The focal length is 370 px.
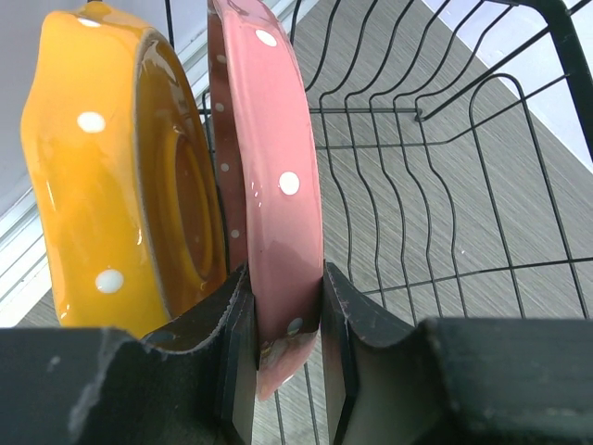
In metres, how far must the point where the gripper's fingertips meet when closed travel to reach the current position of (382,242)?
0.216

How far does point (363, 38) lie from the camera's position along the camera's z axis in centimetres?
38.8

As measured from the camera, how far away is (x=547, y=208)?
440 mm

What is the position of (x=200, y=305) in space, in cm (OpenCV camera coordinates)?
(-2.5, 2.1, 9.5)

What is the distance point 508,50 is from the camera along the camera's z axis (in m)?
0.419

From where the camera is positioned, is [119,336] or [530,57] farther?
[530,57]

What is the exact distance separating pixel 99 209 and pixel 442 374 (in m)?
0.100

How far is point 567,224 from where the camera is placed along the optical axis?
44.7 centimetres

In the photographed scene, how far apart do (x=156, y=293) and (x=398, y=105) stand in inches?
13.78

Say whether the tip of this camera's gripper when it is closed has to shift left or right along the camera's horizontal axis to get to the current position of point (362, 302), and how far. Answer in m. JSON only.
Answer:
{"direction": "right", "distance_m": 0.021}

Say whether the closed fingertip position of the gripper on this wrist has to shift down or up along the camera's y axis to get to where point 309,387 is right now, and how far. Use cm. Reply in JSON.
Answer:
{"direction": "down", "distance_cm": 11.4}

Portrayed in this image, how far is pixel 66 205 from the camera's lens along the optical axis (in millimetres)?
100

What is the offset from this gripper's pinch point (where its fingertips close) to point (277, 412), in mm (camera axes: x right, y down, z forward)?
(-12, 128, 133)

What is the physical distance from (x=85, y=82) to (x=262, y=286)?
0.080 meters

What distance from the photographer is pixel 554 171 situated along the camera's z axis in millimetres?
457

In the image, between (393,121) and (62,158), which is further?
(393,121)

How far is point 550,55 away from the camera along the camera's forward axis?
0.397m

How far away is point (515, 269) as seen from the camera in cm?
40.4

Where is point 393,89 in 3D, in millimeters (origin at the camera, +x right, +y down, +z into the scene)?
(101, -143, 383)

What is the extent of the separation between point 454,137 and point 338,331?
0.385 m

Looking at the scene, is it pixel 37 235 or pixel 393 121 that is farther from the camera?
pixel 393 121

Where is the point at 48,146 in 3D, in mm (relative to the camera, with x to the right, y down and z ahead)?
(-68, -21, 98)

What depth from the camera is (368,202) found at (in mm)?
351

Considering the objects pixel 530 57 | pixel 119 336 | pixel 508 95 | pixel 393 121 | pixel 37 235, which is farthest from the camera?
pixel 508 95

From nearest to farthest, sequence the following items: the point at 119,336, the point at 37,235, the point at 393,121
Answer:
the point at 119,336, the point at 37,235, the point at 393,121

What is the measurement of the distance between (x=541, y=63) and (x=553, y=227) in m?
0.192
